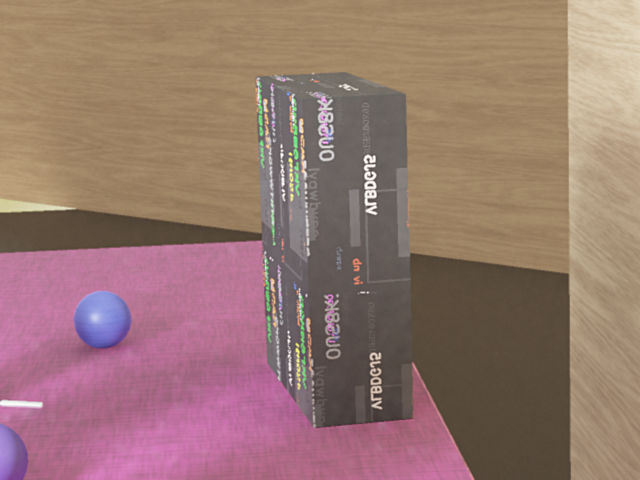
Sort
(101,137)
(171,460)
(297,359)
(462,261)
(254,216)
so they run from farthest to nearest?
1. (101,137)
2. (254,216)
3. (462,261)
4. (297,359)
5. (171,460)

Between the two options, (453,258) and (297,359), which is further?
(453,258)

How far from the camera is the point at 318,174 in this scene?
949mm

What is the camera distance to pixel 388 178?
37.73 inches

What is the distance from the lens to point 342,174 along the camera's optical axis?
3.124ft

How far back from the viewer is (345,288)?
96.4cm

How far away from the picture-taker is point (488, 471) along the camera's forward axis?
275.8cm

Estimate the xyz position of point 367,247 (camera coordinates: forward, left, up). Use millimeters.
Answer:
(963, -27, -4)

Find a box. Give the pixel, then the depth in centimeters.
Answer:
(336, 245), 95.9 centimeters

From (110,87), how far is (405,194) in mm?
4369

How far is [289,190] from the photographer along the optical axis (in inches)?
39.23

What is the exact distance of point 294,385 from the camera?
1.026 metres

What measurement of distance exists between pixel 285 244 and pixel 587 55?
0.548 metres

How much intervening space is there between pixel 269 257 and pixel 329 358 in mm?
131

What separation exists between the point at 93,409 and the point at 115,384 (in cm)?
5.6

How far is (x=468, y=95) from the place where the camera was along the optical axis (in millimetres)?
4353

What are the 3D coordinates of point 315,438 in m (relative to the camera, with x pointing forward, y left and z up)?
(0.957, 0.003, -0.112)

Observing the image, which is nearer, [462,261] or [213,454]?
[213,454]
